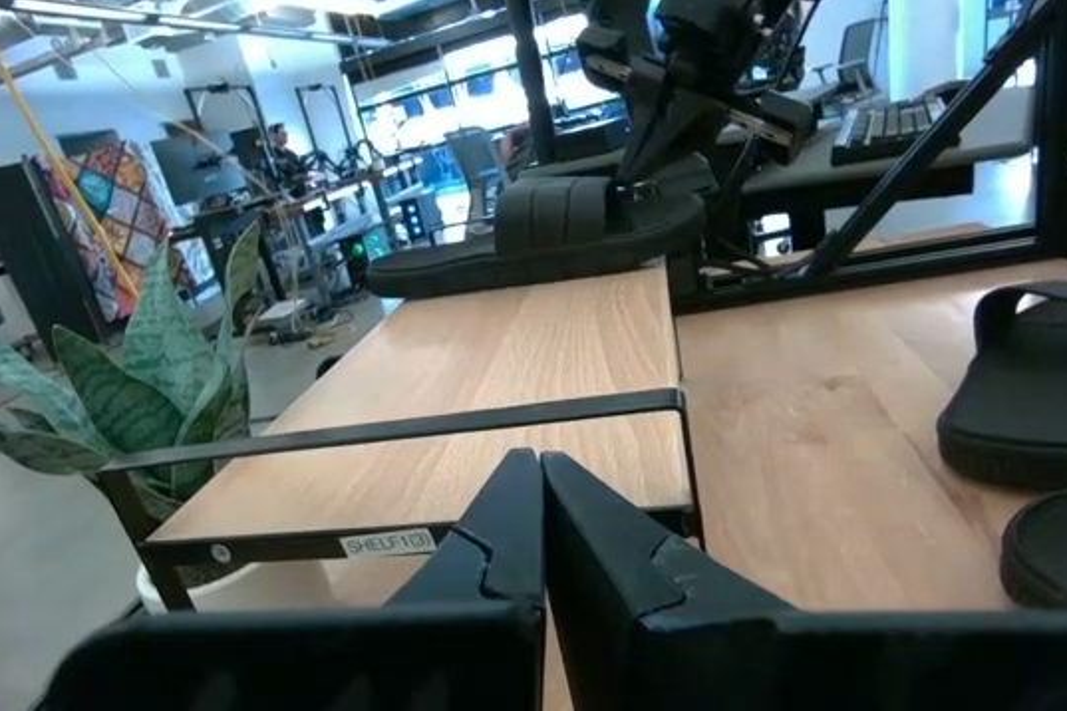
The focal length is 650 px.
approx. length of the wide strap at <551, 207> ... 3 inches
